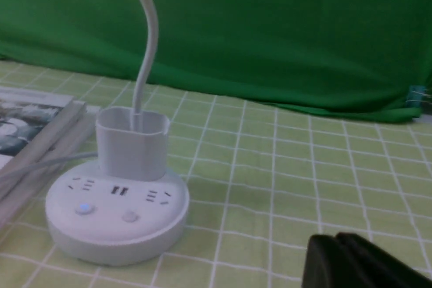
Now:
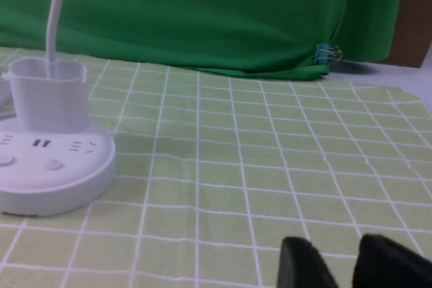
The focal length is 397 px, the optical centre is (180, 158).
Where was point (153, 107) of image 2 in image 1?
[227, 149]
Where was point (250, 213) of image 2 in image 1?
hidden
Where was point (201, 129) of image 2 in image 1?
[277, 177]
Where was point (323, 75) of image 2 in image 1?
[414, 118]
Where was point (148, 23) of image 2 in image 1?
[227, 58]
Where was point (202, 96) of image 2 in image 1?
[279, 138]
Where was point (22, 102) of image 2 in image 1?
[104, 151]
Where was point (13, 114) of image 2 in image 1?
[95, 154]
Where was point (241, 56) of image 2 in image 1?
[323, 94]
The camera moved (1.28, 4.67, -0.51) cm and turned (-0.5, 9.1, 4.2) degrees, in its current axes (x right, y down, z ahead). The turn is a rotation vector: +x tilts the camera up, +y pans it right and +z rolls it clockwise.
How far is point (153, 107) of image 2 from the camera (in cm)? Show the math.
Same point in image 1: (227, 149)
Lens distortion: small
Corrected for the turn = (227, 149) rotated by (0.5, -9.1, -4.2) degrees = (163, 144)
Shift in y = 144 − 107 = 37 px
Pixels from centre = 144 − 158 = -14 px
Depth = (focal length × move down − pixels from centre × move ahead) / shift = (397 × 4.67 − (-14) × (-0.51)) / 37 = (1853.99 − 7.14) / 37 = 1846.85 / 37 = 49.9 cm
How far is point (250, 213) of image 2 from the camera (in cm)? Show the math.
Same point in image 1: hidden, so can't triangulate
Estimated depth ≈ 36.1 cm
